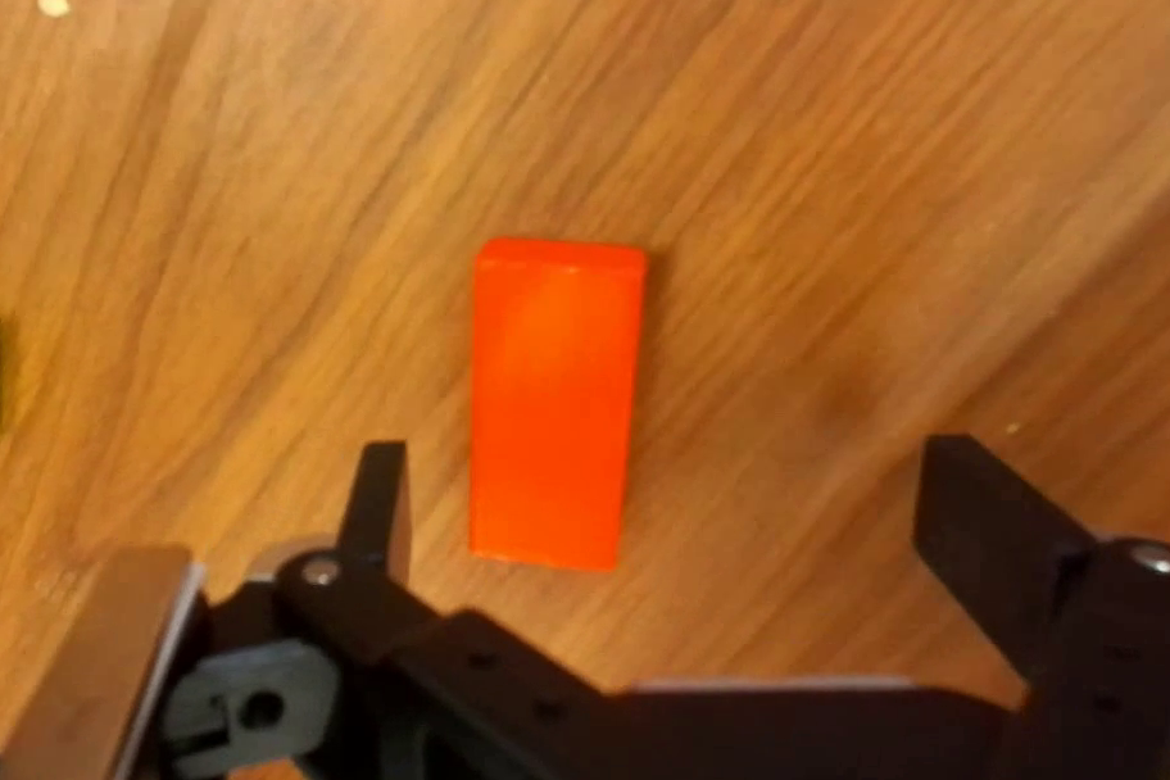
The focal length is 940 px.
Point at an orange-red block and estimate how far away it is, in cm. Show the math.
Location: (556, 288)
Edges: (473, 394), (631, 410)
Size in the image = √((631 − 473)² + (410 − 394)²) = 159 px
Real size ≈ 2.9 cm
Distance = focal length × real size ÷ size in the image = 940 × 2.9 ÷ 159 = 17.1 cm
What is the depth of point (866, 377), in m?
0.173
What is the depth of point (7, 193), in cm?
18.7
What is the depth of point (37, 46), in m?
0.174
